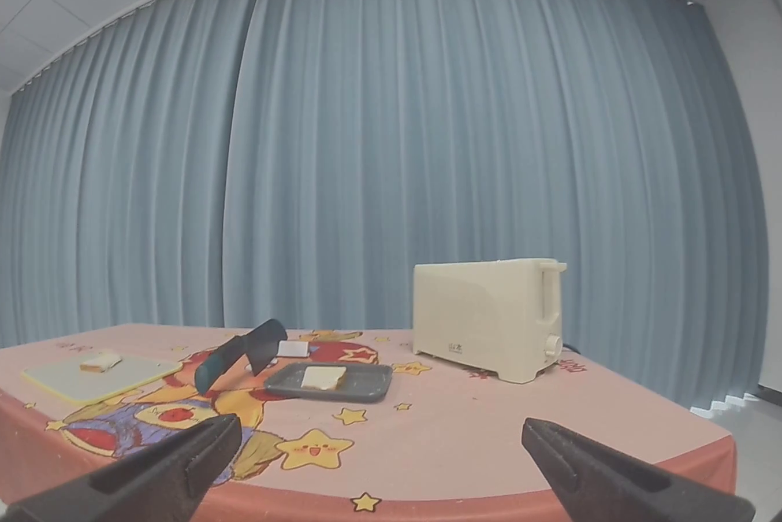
> What's the cream toaster's width? A rough figure will do.
148 mm.
> Distance of the cream toaster from the lens? A rough figure will do.
397 mm.
> How far off is the cream toaster at (486, 315) from the dark grey tray at (367, 383)? A rough figure will do.
182 mm.
